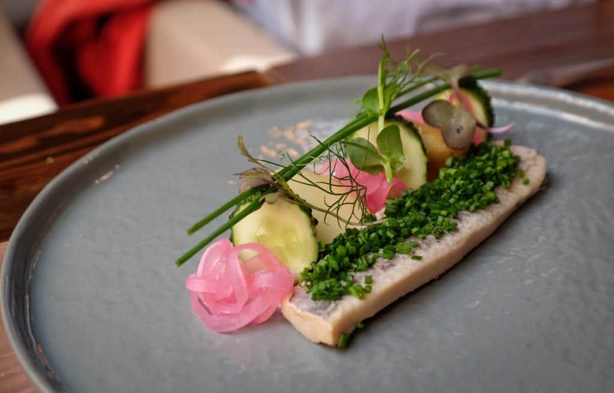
> Grasp planning: width of the chopped chive topping at (x=412, y=221) (centimetres)?
roughly 2.5 cm
> Grasp planning: width of the long chive stem at (x=307, y=159) (centimetres)?
roughly 0.3 cm
> Grasp planning: width of the pickled red onion at (x=237, y=285) (centimetres)?
roughly 3.8 cm
> what length is the cucumber slice at (x=279, y=233)
Answer in centimetres.
roughly 3.4 cm
